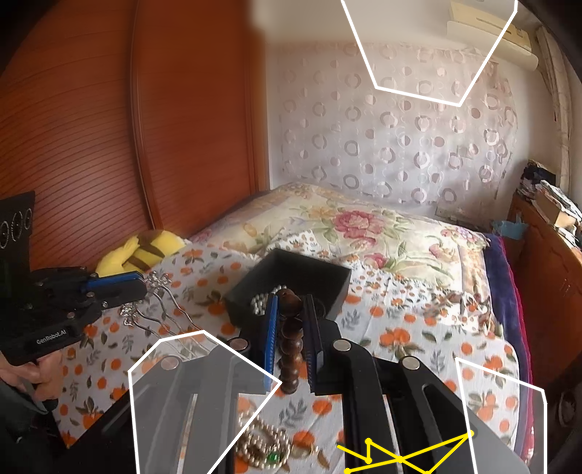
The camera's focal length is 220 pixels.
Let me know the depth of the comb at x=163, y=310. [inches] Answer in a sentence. From the lens, the comb at x=163, y=310 is about 12.1 in away.
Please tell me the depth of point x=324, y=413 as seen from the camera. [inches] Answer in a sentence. The camera's distance to point x=324, y=413 comes out to 7.3 in.
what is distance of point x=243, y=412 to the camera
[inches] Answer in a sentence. Point x=243, y=412 is at a depth of 7.4 in.
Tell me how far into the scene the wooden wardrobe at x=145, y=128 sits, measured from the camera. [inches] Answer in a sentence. The camera's distance to the wooden wardrobe at x=145, y=128 comes out to 26.1 in.
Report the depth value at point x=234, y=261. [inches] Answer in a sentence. Point x=234, y=261 sits 16.6 in from the camera.
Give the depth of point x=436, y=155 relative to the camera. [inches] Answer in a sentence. The distance from the camera to point x=436, y=155 is 58.1 in.
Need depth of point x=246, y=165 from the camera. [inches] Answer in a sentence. From the lens, point x=246, y=165 is about 50.7 in away.
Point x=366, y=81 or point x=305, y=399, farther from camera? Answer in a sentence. Checking point x=366, y=81 against point x=305, y=399, the farther from the camera turns out to be point x=366, y=81.
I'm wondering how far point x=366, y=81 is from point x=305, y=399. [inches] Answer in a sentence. The straight-line distance between point x=305, y=399 and point x=366, y=81 is 82.7 in.
